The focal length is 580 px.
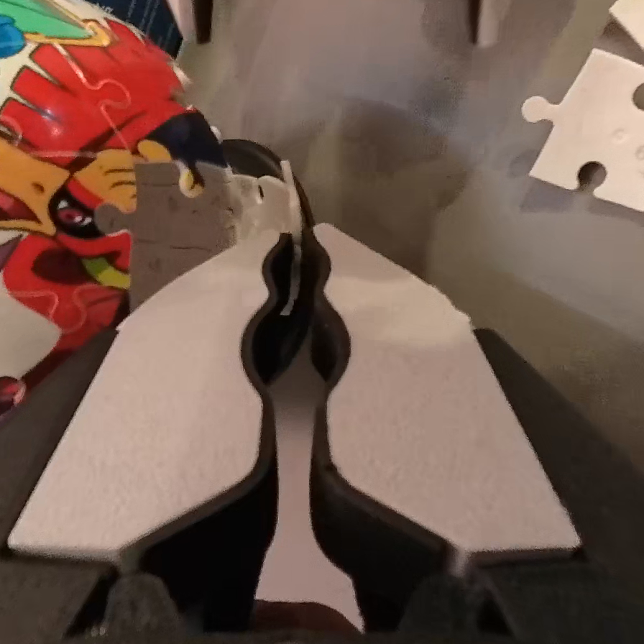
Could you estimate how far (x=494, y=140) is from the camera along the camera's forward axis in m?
0.141

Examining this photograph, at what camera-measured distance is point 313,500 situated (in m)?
0.082

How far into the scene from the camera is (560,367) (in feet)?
0.437

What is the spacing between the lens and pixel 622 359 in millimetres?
126

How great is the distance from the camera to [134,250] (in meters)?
0.104

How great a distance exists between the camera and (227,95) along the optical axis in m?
0.200

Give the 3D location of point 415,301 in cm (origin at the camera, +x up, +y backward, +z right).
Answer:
(0.4, -10.1, 1.6)

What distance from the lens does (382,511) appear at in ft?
0.225

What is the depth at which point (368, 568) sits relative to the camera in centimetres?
7.4

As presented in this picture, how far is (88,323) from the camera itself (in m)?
0.101
